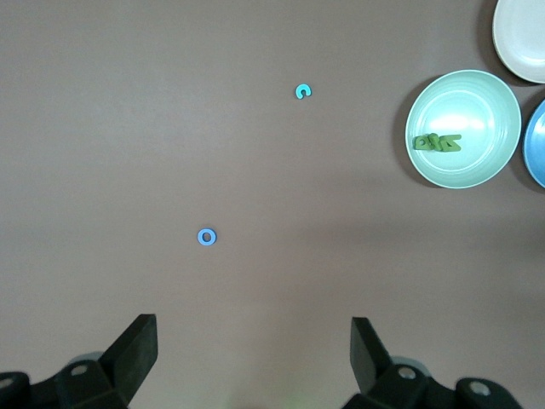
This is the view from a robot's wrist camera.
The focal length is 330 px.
From where this photo was taken, how far away is the green letters at x=436, y=141? Answer: 570 mm
At which pixel can you see the green plate, and how far away, in millimeters? Answer: x=477, y=95, 564 mm
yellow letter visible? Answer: Nope
